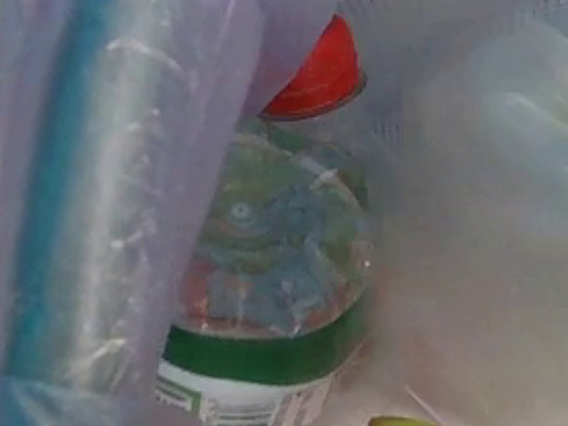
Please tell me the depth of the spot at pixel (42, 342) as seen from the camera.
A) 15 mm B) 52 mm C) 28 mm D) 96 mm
B)
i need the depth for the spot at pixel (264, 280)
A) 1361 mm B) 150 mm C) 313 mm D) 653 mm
B)
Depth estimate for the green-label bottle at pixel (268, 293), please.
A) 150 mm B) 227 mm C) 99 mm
A)
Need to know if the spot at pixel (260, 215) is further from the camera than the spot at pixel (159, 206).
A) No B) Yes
B)
